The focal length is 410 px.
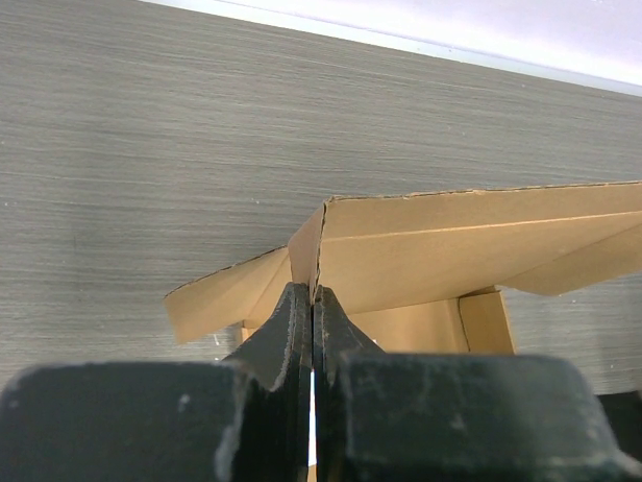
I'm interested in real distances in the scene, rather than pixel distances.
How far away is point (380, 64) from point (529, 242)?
35.3cm

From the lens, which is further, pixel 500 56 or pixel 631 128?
pixel 631 128

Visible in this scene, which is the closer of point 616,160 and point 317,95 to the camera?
point 317,95

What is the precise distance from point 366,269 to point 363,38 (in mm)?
401

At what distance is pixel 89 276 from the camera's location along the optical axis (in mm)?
368

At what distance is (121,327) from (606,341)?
565 mm

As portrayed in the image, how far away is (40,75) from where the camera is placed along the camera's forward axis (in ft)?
1.311

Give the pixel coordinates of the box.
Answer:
(454, 241)

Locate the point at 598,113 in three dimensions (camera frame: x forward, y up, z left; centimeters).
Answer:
(62.5, 19.7, -42.8)

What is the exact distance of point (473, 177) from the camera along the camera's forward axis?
1.713ft

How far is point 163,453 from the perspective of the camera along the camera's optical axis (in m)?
0.029

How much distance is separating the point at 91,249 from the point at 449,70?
492 millimetres

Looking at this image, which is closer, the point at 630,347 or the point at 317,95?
the point at 317,95

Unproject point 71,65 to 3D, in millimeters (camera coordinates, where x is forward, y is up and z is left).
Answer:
(411, 178, 254)

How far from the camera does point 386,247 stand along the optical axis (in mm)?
213

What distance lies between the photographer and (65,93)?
0.402 meters

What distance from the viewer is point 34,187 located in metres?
0.373

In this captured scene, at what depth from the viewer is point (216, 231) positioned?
41.2 cm
